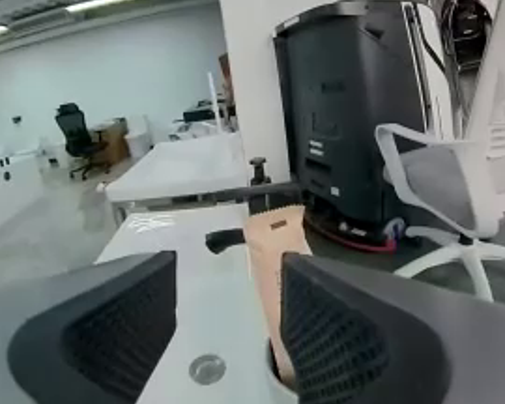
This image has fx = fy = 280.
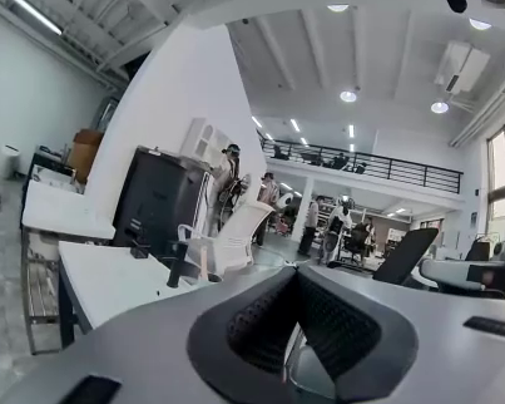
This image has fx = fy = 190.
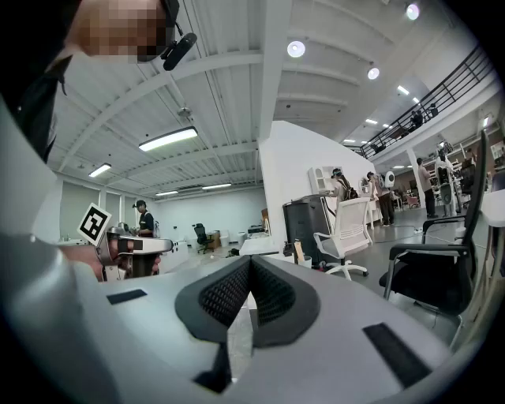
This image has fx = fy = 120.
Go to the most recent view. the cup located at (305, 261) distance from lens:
60 cm
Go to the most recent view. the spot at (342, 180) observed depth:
201 cm
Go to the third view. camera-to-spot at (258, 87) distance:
124 cm
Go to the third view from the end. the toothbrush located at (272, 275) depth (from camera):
20 cm
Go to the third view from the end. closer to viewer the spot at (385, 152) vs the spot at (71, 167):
the spot at (385, 152)
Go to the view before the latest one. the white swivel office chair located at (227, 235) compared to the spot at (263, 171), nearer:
the white swivel office chair located at (227, 235)
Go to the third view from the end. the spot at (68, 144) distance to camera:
375 cm
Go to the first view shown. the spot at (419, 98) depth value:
103 cm
